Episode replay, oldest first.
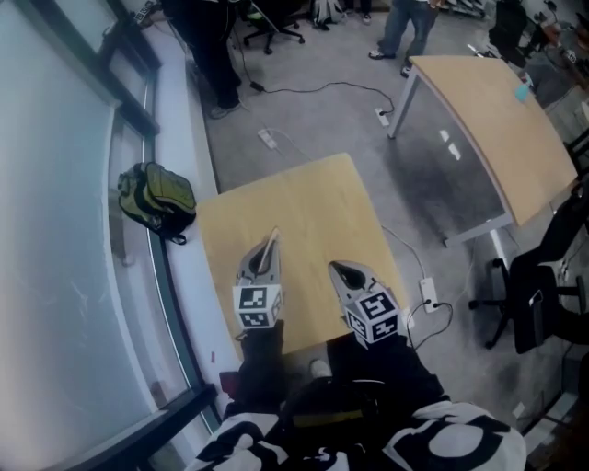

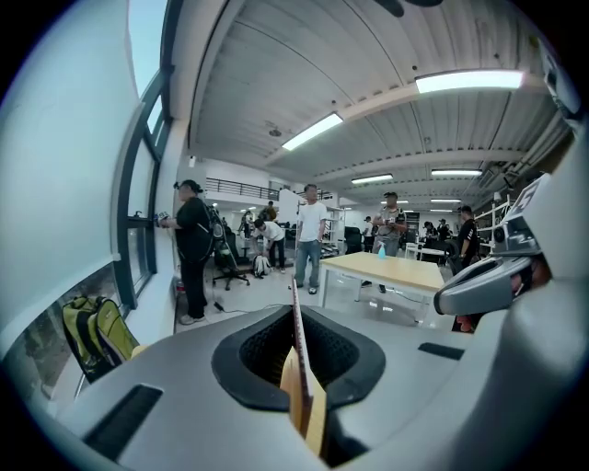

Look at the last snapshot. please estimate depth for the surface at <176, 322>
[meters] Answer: 1.03 meters
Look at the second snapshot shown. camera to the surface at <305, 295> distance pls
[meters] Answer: 2.04 meters
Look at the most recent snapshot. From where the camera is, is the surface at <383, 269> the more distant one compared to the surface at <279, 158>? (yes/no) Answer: no
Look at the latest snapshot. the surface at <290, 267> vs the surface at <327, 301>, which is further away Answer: the surface at <290, 267>
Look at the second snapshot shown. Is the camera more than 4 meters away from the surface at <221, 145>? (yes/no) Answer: no
